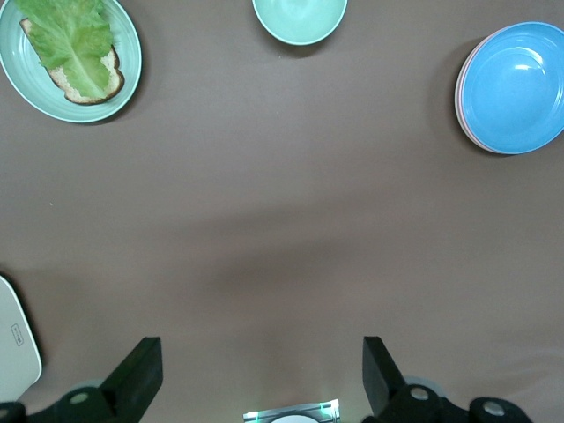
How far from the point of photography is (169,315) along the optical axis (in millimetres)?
623

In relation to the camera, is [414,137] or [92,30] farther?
[414,137]

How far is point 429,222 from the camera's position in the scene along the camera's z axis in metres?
0.614

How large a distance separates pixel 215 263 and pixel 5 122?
1.299 ft

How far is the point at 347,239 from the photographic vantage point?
0.611m

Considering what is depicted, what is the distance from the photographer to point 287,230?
0.599m

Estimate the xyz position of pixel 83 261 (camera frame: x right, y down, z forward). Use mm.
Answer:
(-350, 80, 589)

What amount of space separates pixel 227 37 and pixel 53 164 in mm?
347

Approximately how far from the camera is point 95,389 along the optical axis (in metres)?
0.110

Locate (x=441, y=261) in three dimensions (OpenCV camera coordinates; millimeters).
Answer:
(291, 86, 632)

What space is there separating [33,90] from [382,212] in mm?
587

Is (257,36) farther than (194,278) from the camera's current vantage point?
No

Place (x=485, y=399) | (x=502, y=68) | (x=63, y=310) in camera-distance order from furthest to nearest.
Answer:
(x=63, y=310)
(x=502, y=68)
(x=485, y=399)

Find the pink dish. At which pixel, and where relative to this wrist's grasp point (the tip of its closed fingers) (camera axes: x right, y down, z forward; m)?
[459,89], offset (0.290, -0.264, 0.378)

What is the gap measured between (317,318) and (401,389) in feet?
1.807

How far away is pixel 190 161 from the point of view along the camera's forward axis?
561 mm

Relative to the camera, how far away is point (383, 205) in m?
0.601

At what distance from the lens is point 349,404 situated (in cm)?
69.2
